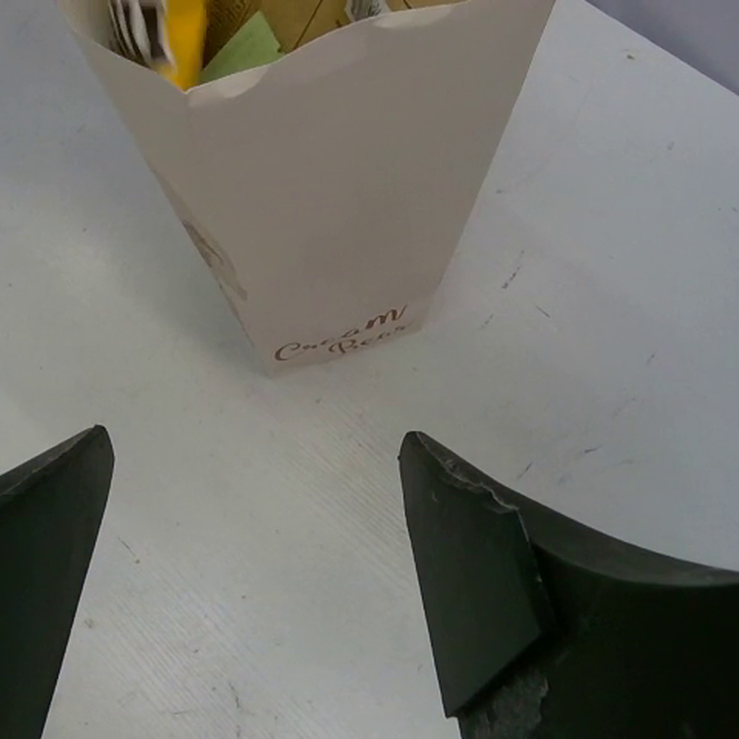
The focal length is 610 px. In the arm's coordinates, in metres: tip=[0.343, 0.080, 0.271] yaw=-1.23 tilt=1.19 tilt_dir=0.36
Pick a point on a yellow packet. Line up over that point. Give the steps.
Yellow packet: pixel (159, 34)
Spot straight below the gripper: (291, 518)
Error right in the image ≈ -0.033 m
Error up in the image ≈ 0.131 m
Image right, in the arm's axes = (cos(yaw), sin(yaw)) = (cos(-1.23), sin(-1.23)) = (0.334, -0.942)
Image up, in the arm's axes = (-sin(yaw), cos(yaw)) = (0.942, 0.334)
Move = error right · image right + error up · image up = -0.033 · (0.334, -0.942) + 0.131 · (0.942, 0.334) = (0.112, 0.075) m
Target = tip + move = (0.343, 0.080) + (0.112, 0.075) = (0.455, 0.155) m
Distance to move = √(0.112² + 0.075²) = 0.135 m
Lined up already (within 0.02 m)? 0.135 ≥ 0.02, so no
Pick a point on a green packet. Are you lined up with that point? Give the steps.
Green packet: pixel (254, 46)
Spot straight below the gripper: (291, 518)
Error right in the image ≈ -0.008 m
Error up in the image ≈ 0.175 m
Image right, in the arm's axes = (cos(yaw), sin(yaw)) = (cos(-1.23), sin(-1.23)) = (0.334, -0.942)
Image up, in the arm's axes = (-sin(yaw), cos(yaw)) = (0.942, 0.334)
Move = error right · image right + error up · image up = -0.008 · (0.334, -0.942) + 0.175 · (0.942, 0.334) = (0.162, 0.066) m
Target = tip + move = (0.343, 0.080) + (0.162, 0.066) = (0.505, 0.146) m
Distance to move = √(0.162² + 0.066²) = 0.175 m
Lined up (within 0.02 m)? 0.175 ≥ 0.02, so no
